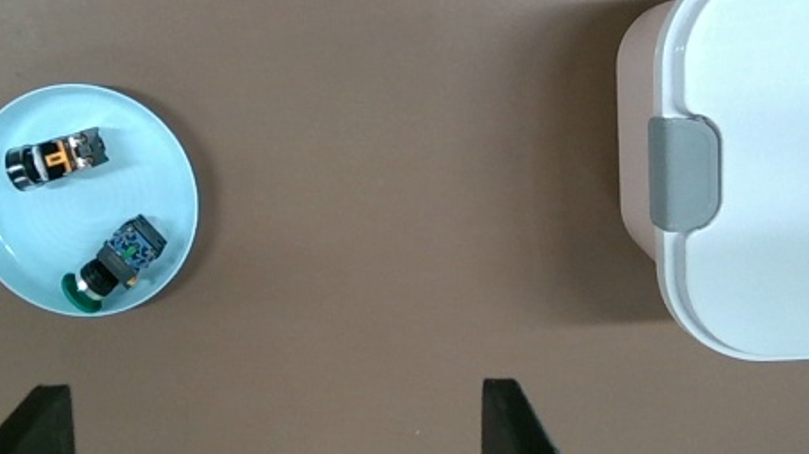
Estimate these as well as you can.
> how much sideways and how much vertical for the gripper to target the toy truck at pixel (58, 158)
[inches]
7.4 inches to the left, 0.5 inches up.
> Is the plate at pixel (161, 177) on the gripper's right or left side?
Left.
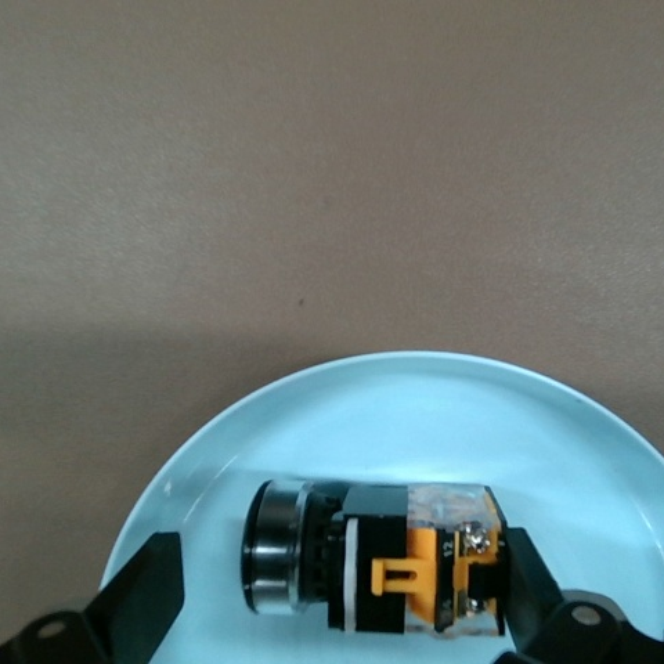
> how much sideways and how much vertical for the gripper to target the light blue plate at pixel (595, 443)
[inches]
2.9 inches to the right, 1.3 inches up.
> Is the orange switch at pixel (382, 555) on the gripper's right or left side?
Right.
